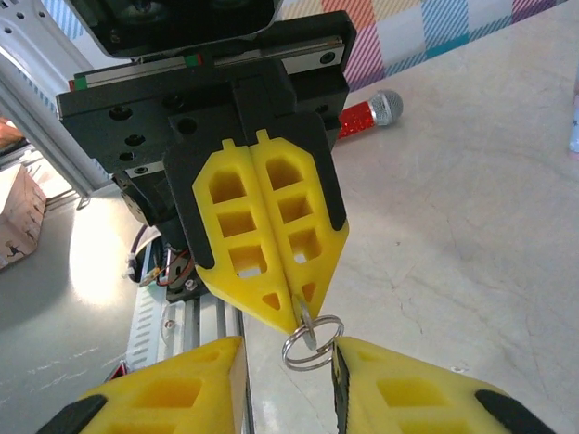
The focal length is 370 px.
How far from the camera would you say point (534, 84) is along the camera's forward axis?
492 mm

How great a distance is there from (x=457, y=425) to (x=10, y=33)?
0.440 metres

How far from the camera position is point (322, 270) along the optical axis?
115mm

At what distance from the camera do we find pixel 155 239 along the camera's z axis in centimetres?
53.3

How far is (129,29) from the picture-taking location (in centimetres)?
10.5

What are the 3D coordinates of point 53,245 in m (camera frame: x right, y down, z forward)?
(-0.416, 0.050, 0.629)

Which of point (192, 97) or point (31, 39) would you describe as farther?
point (31, 39)

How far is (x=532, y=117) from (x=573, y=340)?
29.7cm

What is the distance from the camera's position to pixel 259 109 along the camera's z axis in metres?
0.113

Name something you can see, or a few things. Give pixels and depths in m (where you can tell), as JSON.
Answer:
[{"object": "tiny key", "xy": [306, 323], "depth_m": 0.113}, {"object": "pale table", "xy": [472, 208], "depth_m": 0.376}, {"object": "silver ring", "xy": [315, 352]}, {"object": "silver cap", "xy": [375, 110], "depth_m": 0.514}]

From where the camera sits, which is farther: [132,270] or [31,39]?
[132,270]

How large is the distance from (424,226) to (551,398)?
0.592 ft

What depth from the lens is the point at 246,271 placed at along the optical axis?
12.6 cm

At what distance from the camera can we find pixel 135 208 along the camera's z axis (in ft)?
1.323

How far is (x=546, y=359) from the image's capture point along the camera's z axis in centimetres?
25.5

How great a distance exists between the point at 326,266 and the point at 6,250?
69.5 cm

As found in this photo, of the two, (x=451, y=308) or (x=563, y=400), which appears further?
(x=451, y=308)

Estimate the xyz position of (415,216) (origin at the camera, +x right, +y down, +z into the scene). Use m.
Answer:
(0.135, -0.001, 0.394)
